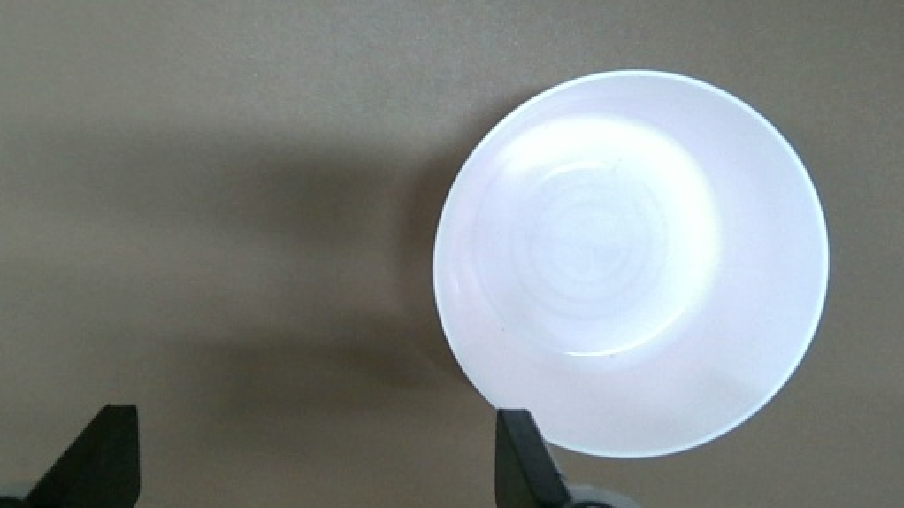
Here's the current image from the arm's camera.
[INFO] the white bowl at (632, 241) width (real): 5.0 inches.
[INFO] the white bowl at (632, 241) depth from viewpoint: 9.7 inches.
